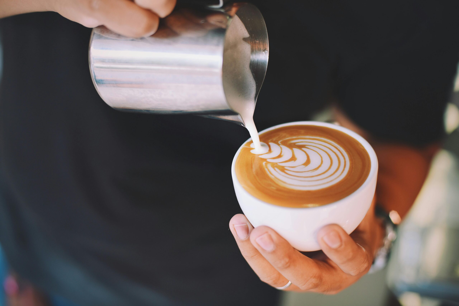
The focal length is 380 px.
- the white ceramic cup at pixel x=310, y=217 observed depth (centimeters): 26.4
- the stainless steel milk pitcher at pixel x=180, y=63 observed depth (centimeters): 25.6
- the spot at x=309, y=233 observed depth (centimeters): 27.7
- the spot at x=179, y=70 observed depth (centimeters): 25.8
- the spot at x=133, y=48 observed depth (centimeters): 26.5
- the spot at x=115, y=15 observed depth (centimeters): 24.6
